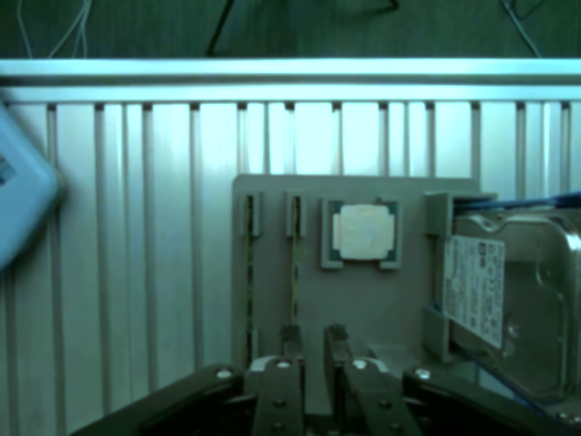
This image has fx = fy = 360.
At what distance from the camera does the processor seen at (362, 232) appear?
about 282 mm
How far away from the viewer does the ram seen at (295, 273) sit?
about 289 mm
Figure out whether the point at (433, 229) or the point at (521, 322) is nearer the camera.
the point at (521, 322)
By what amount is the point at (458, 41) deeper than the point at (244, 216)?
about 849 mm
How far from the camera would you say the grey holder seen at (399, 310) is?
about 297 mm
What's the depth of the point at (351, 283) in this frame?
about 295 mm
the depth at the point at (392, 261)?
about 285 mm
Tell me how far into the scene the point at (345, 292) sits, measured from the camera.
about 295 mm
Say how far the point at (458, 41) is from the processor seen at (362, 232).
about 1129 mm
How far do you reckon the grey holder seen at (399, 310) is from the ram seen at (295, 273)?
about 93 mm
